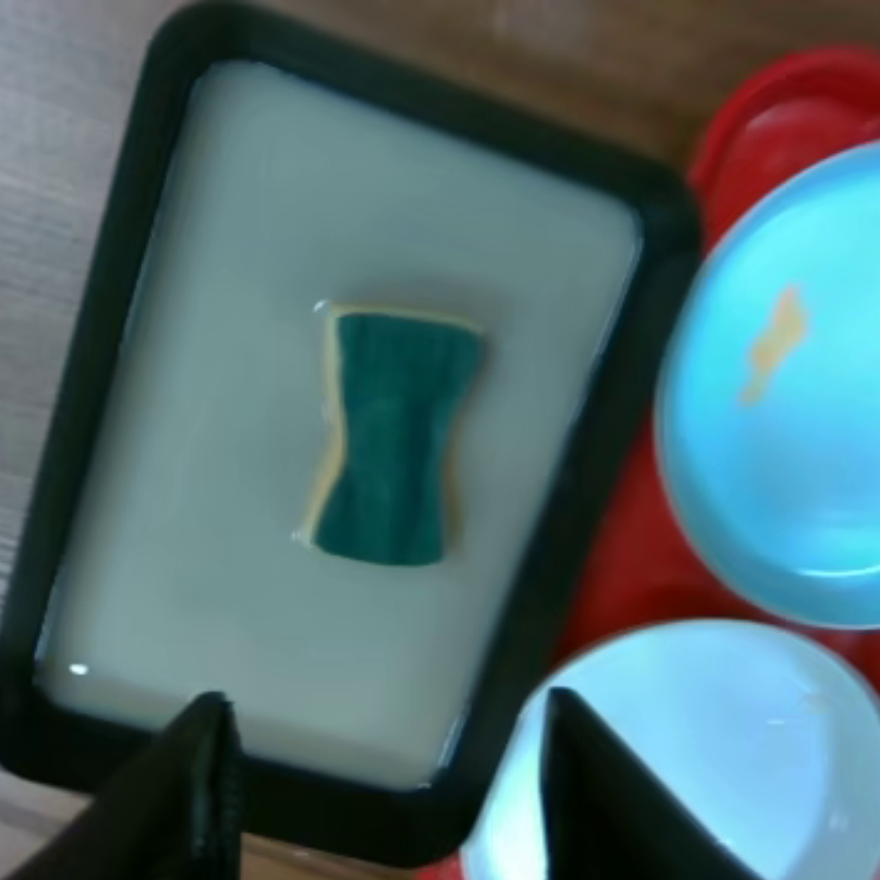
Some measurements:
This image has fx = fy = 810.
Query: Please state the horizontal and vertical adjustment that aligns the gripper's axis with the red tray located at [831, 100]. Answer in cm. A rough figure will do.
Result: 16 centimeters right, 6 centimeters up
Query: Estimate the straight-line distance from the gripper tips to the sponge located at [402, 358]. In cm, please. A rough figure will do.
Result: 19 centimeters
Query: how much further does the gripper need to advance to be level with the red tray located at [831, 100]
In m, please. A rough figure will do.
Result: 0.24 meters
